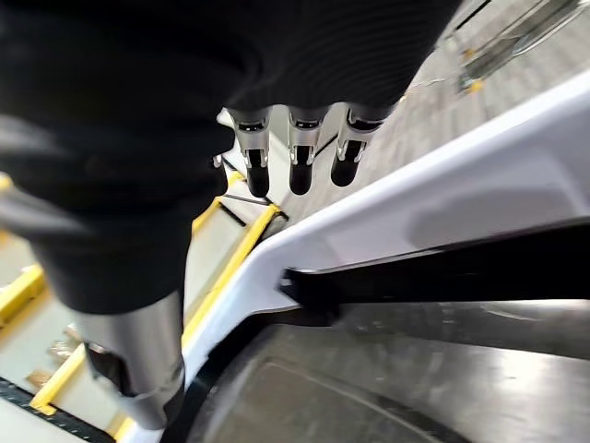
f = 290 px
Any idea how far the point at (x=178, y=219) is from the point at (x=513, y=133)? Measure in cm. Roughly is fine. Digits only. 14
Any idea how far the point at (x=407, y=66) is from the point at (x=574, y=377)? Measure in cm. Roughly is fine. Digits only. 12
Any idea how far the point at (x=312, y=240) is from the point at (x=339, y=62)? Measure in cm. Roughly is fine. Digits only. 19
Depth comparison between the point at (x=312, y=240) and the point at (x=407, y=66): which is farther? point at (x=312, y=240)
